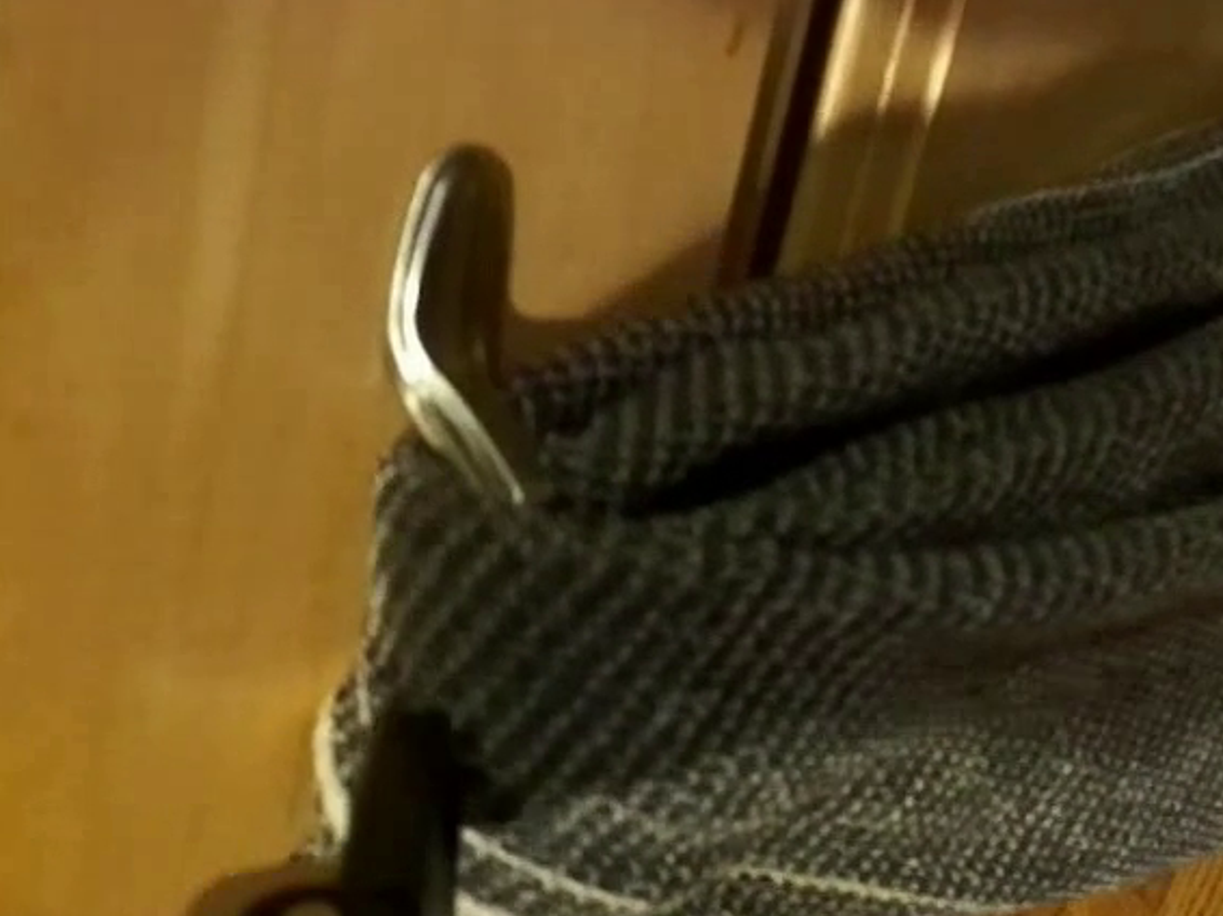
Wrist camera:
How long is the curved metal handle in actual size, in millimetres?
It measures roughly 35 millimeters.

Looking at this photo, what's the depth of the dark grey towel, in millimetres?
Around 202 millimeters.

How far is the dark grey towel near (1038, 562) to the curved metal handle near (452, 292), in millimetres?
Estimated: 82 millimeters.

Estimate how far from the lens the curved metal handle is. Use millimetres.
It's roughly 177 millimeters from the lens.

